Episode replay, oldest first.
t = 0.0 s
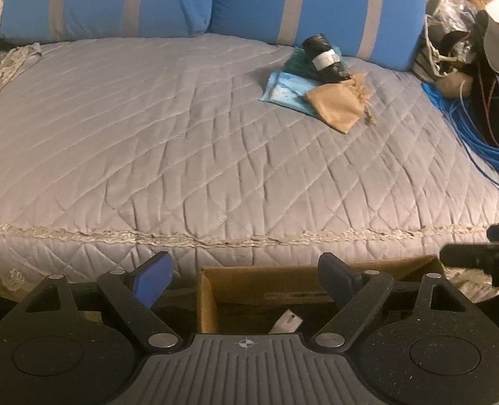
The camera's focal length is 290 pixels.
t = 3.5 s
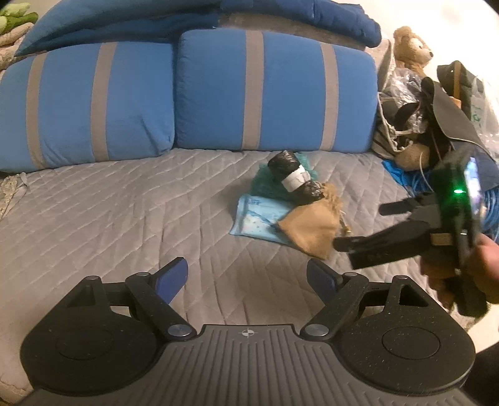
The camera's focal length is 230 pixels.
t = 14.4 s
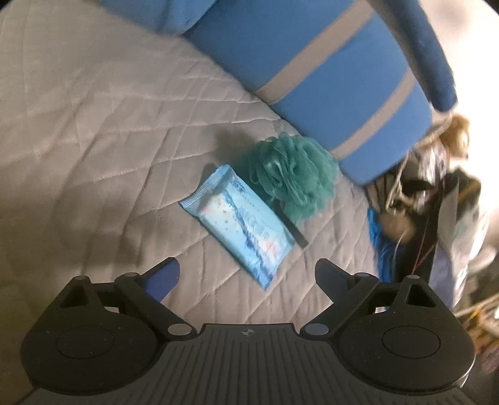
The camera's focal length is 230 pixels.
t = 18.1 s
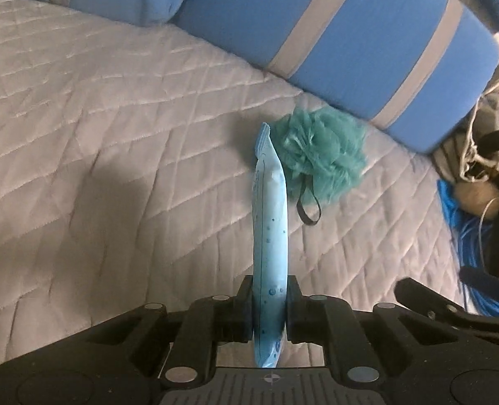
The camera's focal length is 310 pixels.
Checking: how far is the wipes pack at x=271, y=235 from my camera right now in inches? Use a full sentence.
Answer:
Measured from the camera, the wipes pack at x=271, y=235 is 4.3 in away.
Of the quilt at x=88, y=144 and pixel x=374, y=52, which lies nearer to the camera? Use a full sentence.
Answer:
Of the quilt at x=88, y=144 and pixel x=374, y=52, the camera is closer to the quilt at x=88, y=144.
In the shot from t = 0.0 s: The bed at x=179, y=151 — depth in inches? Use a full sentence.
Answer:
From the lens, the bed at x=179, y=151 is about 13.0 in away.
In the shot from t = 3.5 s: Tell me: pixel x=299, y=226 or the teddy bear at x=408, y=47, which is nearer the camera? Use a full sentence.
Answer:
Of the teddy bear at x=408, y=47 and pixel x=299, y=226, the one nearer the lens is pixel x=299, y=226.
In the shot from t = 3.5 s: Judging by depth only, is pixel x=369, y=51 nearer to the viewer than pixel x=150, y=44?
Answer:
nope
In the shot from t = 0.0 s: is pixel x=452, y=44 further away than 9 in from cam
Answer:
yep
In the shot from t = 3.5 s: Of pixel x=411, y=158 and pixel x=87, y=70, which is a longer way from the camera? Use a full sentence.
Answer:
When pixel x=411, y=158 and pixel x=87, y=70 are compared by camera distance, the farther is pixel x=411, y=158.
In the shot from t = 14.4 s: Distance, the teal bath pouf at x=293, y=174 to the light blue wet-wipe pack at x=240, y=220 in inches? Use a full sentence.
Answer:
The Euclidean distance from the teal bath pouf at x=293, y=174 to the light blue wet-wipe pack at x=240, y=220 measures 2.9 in.
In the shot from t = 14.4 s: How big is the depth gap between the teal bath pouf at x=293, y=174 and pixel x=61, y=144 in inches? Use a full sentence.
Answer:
The distance from the camera to the teal bath pouf at x=293, y=174 exceeds that to pixel x=61, y=144 by 4.0 in.
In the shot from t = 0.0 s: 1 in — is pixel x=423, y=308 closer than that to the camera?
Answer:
nope
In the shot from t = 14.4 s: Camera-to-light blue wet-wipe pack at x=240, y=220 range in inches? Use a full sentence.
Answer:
The depth of the light blue wet-wipe pack at x=240, y=220 is 8.8 in.
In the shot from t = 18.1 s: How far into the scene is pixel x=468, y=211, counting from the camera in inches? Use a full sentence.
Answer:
The estimated depth of pixel x=468, y=211 from the camera is 20.0 in.
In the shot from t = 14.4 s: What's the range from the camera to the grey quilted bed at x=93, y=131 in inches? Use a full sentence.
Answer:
As far as I can tell, the grey quilted bed at x=93, y=131 is 6.3 in from the camera.
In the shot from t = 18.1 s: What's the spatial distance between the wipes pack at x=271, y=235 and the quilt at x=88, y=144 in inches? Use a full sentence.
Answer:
A string stretched from the wipes pack at x=271, y=235 to the quilt at x=88, y=144 would measure 8.8 in.
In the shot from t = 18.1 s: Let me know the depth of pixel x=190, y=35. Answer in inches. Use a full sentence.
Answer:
The distance from the camera to pixel x=190, y=35 comes out to 16.4 in.
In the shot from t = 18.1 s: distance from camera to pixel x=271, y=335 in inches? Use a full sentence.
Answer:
Pixel x=271, y=335 appears at a camera distance of 4.2 in.
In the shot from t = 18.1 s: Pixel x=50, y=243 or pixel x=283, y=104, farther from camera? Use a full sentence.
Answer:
In terms of distance to the camera, between pixel x=50, y=243 and pixel x=283, y=104 the larger belongs to pixel x=283, y=104.
